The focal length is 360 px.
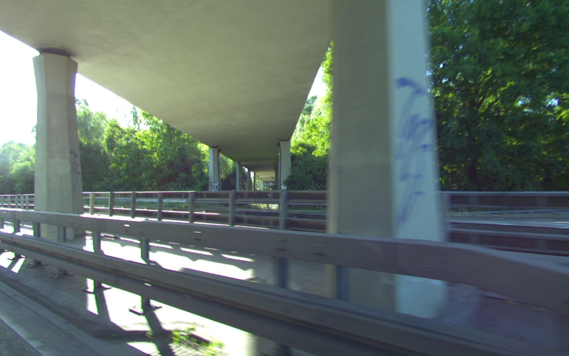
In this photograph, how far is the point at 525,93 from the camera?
727 inches

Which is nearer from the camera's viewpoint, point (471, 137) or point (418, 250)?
point (418, 250)

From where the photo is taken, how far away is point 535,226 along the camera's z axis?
14.3ft

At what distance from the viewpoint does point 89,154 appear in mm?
50651

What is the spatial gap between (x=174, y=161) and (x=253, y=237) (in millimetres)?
31837

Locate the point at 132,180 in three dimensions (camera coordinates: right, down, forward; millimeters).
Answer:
(-17528, 284, 40508)

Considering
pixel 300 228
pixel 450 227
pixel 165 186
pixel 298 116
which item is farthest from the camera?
pixel 165 186

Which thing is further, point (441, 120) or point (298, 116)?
point (441, 120)

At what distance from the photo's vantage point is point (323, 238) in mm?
8779

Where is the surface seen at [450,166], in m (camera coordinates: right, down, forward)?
(11.21, -0.72, 25.07)

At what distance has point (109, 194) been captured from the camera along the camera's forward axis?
34.1ft

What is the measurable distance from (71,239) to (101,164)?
46203 millimetres

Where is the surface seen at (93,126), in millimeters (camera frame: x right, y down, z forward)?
(-39467, -10432, 72841)

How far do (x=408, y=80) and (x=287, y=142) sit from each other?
28.1 meters

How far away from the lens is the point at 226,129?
25204 millimetres

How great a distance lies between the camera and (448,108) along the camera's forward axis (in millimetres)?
25343

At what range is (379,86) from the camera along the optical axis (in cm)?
347

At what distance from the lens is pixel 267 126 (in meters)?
24.3

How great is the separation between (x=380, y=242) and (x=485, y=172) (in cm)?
1880

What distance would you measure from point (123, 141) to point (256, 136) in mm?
23346

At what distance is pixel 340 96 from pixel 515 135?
2248cm

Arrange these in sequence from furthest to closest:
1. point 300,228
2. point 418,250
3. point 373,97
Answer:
point 418,250 → point 300,228 → point 373,97

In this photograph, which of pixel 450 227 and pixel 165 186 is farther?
pixel 165 186
